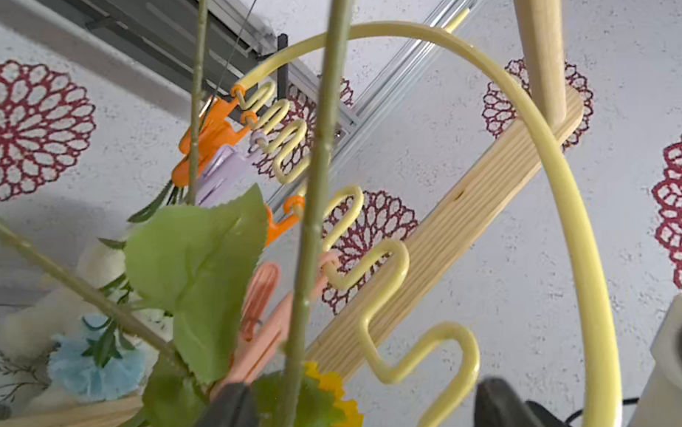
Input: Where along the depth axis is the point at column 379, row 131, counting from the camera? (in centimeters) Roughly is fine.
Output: Around 89 centimetres.
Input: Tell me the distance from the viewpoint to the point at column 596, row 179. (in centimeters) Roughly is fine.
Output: Around 73 centimetres.
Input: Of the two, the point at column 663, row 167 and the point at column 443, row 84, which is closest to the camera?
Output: The point at column 663, row 167.
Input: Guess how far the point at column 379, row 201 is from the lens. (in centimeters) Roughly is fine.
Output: Around 87 centimetres.
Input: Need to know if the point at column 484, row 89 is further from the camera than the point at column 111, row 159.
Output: Yes.
